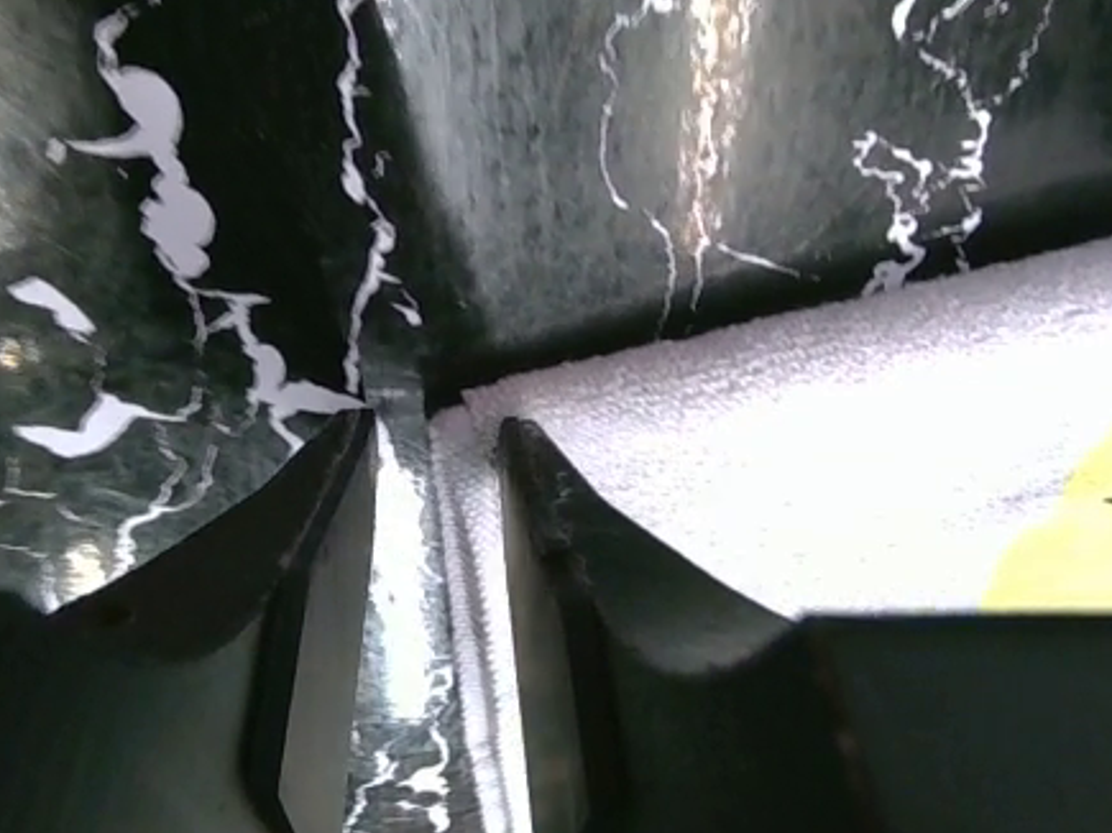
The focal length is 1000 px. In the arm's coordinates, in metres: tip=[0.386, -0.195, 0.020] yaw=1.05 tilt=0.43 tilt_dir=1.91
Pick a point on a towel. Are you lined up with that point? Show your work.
Towel: at (855, 461)
Spot straight below the gripper: (424, 417)
Gap right in the picture ≈ 0.079 m
Gap up in the picture ≈ -0.021 m
Picture right, in the arm's axes = (cos(yaw), sin(yaw)) = (cos(1.05), sin(1.05)) = (0.498, 0.867)
Picture up, in the arm's axes = (-sin(yaw), cos(yaw)) = (-0.867, 0.498)
Move = gap right · picture right + gap up · picture up = 0.079 · (0.498, 0.867) + (-0.021) · (-0.867, 0.498) = (0.058, 0.058) m
Goal = tip + move = (0.386, -0.195) + (0.058, 0.058) = (0.444, -0.137) m
Length of the move = √(0.058² + 0.058²) = 0.082 m
Lined up (within 0.02 m)? 0.082 ≥ 0.02, so no
